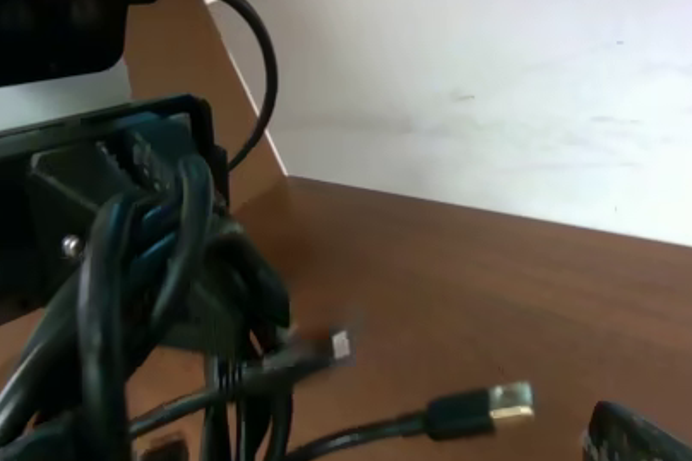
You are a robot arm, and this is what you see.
Query: Euclidean distance, fingertips → the small connector at pixel (468, 413), in centimetres? No need to be exact.
Result: 8
